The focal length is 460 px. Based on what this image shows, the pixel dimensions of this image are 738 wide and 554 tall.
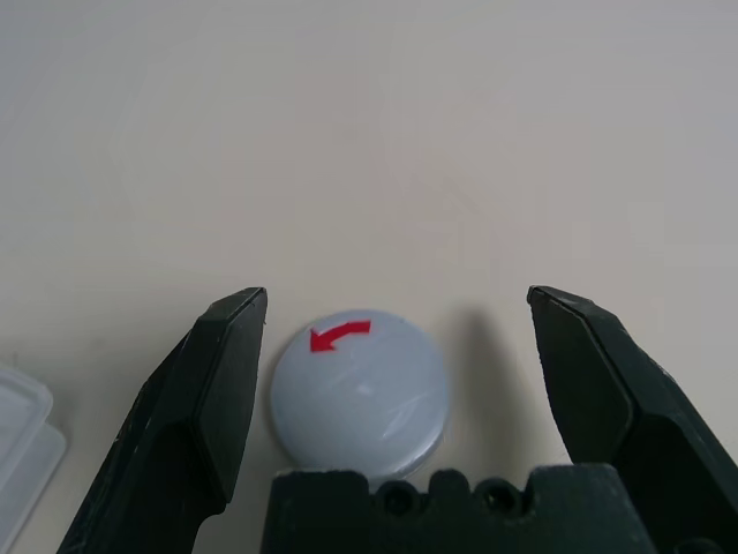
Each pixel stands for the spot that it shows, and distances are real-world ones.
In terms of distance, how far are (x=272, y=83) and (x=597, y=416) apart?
0.211 meters

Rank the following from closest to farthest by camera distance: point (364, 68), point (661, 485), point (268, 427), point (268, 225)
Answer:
point (661, 485)
point (268, 427)
point (268, 225)
point (364, 68)

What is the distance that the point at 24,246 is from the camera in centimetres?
17.1

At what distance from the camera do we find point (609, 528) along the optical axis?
5.5cm

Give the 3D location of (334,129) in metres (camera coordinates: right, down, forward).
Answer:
(-0.012, -0.066, 0.206)

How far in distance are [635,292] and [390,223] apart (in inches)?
3.35

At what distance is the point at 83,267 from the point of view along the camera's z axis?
16.4 cm

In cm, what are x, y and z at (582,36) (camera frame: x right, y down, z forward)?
(11.9, -12.9, 24.6)

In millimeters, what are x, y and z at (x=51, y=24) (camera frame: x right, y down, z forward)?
(-192, -156, 285)

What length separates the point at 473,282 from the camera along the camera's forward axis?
15.3 cm

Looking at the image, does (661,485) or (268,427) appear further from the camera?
(268,427)

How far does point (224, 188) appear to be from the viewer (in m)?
0.186

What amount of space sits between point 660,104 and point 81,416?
0.257 meters

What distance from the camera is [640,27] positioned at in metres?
0.248

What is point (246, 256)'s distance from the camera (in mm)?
164

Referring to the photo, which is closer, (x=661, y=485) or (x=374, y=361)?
(x=661, y=485)

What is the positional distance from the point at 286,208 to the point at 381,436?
9.5cm

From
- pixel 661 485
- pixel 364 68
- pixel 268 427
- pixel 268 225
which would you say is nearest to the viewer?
pixel 661 485

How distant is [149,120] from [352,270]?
0.135m

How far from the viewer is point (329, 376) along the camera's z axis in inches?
5.23

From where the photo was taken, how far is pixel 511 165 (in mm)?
187

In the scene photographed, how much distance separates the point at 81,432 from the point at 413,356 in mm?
96
